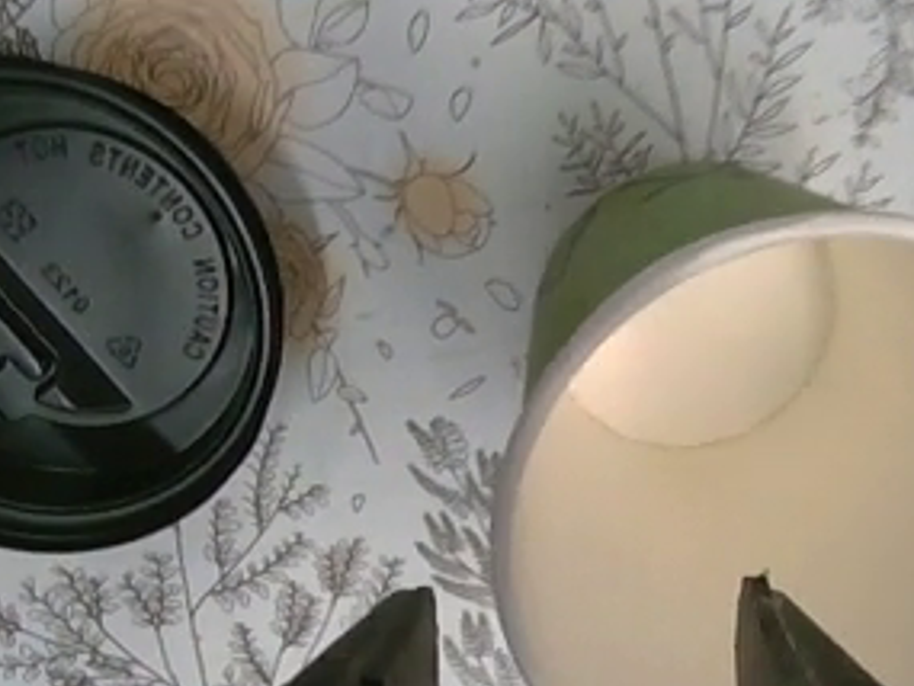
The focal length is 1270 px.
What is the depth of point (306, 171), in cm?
24.7
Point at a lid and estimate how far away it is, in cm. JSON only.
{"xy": [24, 293], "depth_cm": 24.1}
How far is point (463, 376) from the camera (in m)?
0.27
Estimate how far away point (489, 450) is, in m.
0.28
